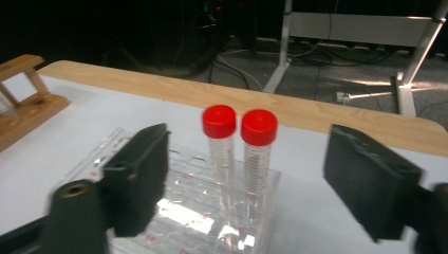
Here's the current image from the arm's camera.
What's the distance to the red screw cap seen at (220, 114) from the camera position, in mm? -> Around 134 mm
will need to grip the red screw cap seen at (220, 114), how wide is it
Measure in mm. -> Around 18 mm
